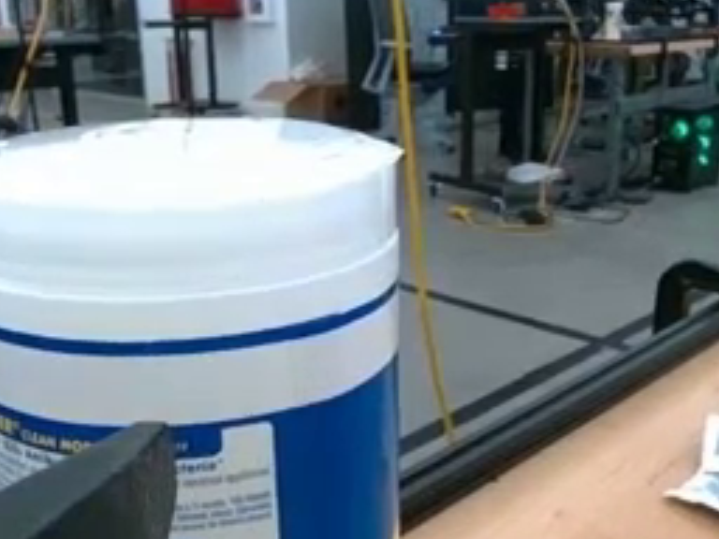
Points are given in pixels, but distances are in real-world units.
Q: Measure the straight-line distance from the spot at (596, 68) to the spot at (563, 32).
A: roughly 0.48 m
Q: distance from camera to the spot at (596, 68)?
A: roughly 4.74 m
Q: Which sits further from the lens, the spot at (633, 12) or the spot at (43, 422)?
A: the spot at (633, 12)
Q: How far into the scene is the spot at (644, 313), counting from the camera?
A: roughly 3.07 m
Q: Tell me which of the spot at (610, 478) and the spot at (563, 32) is more distant from the lens.
A: the spot at (563, 32)
Q: From the camera, how far is the spot at (46, 245)?
A: roughly 0.18 m
Q: How far is the spot at (633, 12) located from the spot at (644, 313)?
A: roughly 2.42 m
